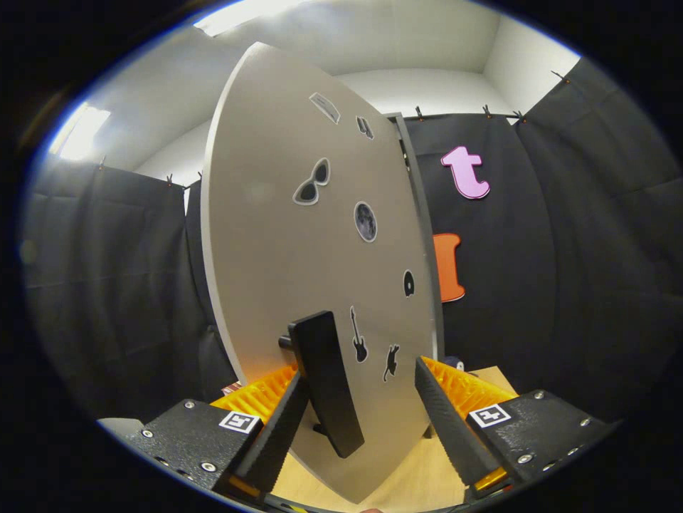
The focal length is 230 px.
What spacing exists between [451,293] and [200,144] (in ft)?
6.251

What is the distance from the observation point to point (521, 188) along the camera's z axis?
761 millimetres

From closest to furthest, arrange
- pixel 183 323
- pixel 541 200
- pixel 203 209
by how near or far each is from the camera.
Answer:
pixel 203 209
pixel 541 200
pixel 183 323

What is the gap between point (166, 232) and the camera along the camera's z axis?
3.141 feet

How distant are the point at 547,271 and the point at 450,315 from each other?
1.672 ft

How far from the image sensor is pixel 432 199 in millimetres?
920

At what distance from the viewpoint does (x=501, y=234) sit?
81.1 centimetres

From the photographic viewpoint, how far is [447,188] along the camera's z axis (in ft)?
2.927

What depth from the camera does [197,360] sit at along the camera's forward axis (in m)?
0.872

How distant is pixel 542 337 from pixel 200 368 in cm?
164.3

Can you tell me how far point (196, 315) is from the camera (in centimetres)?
97.7

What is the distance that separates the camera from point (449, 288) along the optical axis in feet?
2.977

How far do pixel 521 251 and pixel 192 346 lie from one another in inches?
62.58

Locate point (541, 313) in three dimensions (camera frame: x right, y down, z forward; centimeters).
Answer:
(87.7, 28.0, 72.1)

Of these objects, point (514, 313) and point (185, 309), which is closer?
point (514, 313)

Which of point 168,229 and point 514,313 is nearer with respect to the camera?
point 514,313

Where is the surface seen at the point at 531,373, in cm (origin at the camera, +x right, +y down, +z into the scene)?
(91.9, 65.5, 70.5)

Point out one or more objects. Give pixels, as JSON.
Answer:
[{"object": "grey door", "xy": [284, 235]}, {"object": "black handle", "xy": [325, 381]}]
